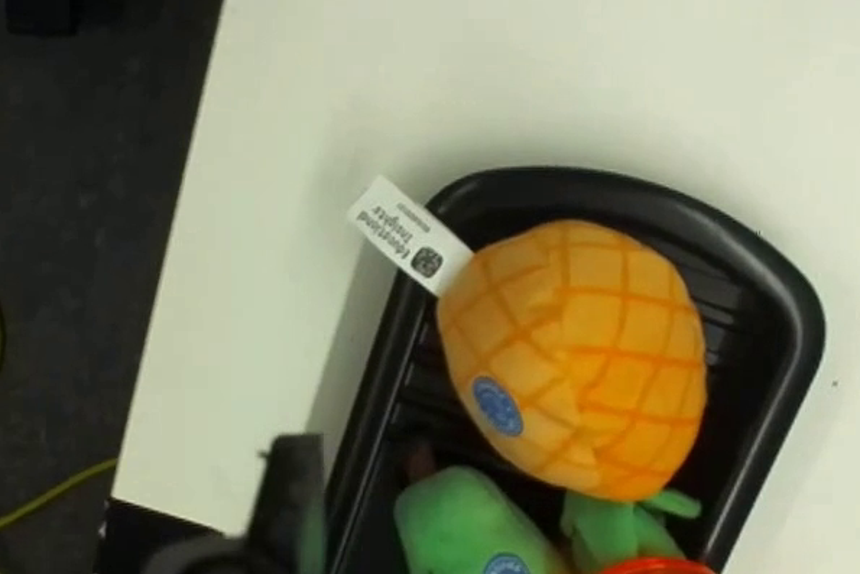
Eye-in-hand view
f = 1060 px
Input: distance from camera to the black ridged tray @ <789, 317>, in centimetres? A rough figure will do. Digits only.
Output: 37
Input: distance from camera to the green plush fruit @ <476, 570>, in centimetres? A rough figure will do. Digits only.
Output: 38
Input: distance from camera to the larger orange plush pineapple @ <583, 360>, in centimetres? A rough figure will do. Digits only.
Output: 32
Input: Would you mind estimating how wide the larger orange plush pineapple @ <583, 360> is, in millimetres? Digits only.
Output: 81
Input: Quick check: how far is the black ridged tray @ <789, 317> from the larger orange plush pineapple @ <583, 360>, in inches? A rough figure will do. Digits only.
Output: 4
